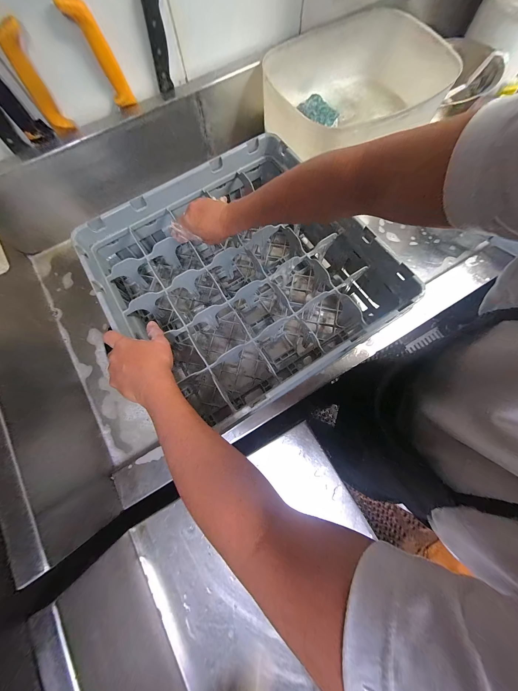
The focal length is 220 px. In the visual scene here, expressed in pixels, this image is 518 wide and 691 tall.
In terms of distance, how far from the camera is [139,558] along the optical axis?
413mm

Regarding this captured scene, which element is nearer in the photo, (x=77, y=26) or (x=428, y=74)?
(x=77, y=26)

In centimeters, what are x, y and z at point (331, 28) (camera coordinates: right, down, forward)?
(17.0, -74.7, 51.3)

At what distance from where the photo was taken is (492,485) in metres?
0.160

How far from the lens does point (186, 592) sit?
1.290 feet

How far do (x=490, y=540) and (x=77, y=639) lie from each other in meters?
0.485

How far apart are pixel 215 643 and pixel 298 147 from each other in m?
0.956

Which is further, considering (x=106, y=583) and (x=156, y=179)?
(x=156, y=179)

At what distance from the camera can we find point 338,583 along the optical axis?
0.525 ft

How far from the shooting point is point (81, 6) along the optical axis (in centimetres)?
34.0

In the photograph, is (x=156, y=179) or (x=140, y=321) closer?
(x=140, y=321)

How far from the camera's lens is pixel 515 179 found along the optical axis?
0.536 ft

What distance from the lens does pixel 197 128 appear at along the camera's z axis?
53.0 centimetres

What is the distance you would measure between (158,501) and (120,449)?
13.7 cm

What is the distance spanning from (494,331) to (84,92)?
2.508 ft

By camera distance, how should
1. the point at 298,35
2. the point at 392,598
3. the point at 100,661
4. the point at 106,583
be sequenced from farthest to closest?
the point at 298,35 > the point at 106,583 > the point at 100,661 > the point at 392,598

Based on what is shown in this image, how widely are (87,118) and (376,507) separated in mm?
1011

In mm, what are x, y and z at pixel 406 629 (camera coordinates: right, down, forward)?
(81, 155, 119)

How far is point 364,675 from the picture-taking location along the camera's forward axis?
119mm

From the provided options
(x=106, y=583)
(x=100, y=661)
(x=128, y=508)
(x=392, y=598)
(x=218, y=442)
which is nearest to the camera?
(x=392, y=598)

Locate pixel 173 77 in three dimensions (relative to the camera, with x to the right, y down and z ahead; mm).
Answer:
(-187, -583, 473)

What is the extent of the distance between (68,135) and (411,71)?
82.7cm

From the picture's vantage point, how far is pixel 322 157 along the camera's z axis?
29.1 centimetres
